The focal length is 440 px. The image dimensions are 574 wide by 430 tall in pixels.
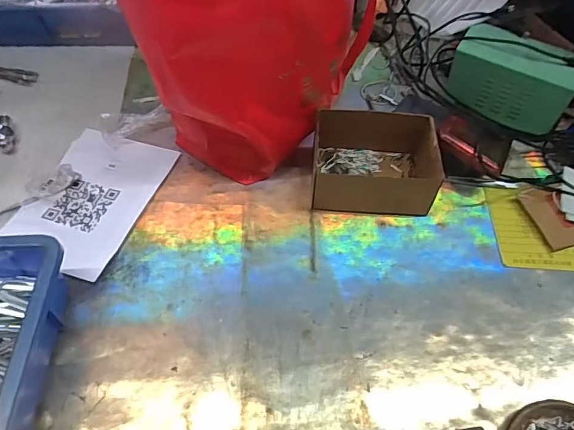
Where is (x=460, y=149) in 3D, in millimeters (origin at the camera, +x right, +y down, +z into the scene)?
(219, -82, 549)

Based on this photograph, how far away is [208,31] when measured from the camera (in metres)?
0.401

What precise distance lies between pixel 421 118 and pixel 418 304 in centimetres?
24.0

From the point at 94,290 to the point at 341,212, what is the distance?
11.92 inches

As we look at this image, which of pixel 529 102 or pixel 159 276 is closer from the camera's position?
pixel 159 276

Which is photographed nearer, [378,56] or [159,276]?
[159,276]

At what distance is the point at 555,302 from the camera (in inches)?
19.44

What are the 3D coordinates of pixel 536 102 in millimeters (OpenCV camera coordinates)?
(328, -147, 570)

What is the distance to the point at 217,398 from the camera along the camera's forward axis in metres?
0.426

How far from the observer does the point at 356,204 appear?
55.4cm

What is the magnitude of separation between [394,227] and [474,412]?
21.9 centimetres

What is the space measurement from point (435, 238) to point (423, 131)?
147 millimetres

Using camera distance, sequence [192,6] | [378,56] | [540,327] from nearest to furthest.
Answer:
[192,6] → [540,327] → [378,56]

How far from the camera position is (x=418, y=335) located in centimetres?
46.6

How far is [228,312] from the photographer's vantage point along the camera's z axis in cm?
47.4

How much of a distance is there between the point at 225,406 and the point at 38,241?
0.242 metres

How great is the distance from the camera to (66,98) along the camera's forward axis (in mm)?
662

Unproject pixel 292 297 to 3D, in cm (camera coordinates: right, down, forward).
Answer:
(0.6, 9.2, 48.5)

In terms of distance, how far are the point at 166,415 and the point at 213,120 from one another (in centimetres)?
30.7

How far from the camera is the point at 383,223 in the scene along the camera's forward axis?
549 mm

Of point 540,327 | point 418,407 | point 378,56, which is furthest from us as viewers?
point 378,56

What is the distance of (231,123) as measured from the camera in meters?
0.494
